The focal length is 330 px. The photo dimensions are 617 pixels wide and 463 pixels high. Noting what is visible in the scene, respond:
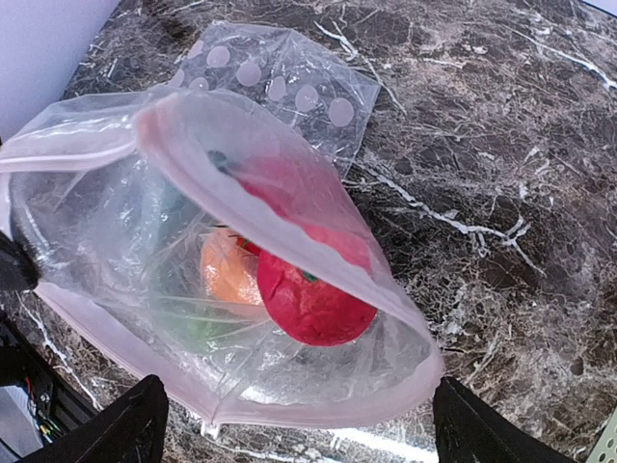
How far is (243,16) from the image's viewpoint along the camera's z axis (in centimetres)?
37.6

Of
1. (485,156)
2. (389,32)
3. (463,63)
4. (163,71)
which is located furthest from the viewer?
(163,71)

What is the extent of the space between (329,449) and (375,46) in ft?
1.323

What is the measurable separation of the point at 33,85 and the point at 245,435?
2.147 ft

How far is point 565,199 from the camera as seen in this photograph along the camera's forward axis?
236 millimetres

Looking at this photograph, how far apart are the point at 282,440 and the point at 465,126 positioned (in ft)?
1.098

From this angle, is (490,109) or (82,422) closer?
(490,109)

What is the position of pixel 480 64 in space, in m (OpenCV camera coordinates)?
(0.191, -0.177, 0.281)

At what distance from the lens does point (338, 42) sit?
0.329m

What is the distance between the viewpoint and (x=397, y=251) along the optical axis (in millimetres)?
270

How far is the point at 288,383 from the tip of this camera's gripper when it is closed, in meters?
0.187

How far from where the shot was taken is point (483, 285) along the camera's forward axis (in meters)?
0.244

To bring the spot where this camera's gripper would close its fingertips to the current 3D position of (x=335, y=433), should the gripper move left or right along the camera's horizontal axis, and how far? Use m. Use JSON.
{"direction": "right", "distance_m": 0.031}

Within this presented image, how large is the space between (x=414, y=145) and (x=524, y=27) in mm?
229

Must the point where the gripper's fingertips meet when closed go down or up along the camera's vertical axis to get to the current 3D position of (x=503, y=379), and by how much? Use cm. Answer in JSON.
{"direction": "down", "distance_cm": 7.2}

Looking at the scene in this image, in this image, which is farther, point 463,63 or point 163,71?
point 163,71

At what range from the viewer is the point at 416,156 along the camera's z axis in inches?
11.06

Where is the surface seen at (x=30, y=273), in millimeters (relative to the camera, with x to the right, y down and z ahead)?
(-87, 13, 82)

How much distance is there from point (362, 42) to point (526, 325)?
32.7 cm

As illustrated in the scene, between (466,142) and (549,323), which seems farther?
(466,142)

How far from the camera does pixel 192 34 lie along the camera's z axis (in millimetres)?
395

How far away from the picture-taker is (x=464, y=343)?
0.239m

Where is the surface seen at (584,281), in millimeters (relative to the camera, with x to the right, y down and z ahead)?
(256, 44, 217)

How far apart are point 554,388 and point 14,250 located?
363 millimetres

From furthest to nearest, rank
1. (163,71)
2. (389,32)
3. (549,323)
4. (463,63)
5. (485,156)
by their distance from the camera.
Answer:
(163,71) > (389,32) > (463,63) > (485,156) > (549,323)

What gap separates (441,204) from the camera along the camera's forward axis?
0.267 m

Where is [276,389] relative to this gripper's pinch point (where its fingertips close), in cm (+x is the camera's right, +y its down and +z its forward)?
(-2.1, 8.4, 17.1)
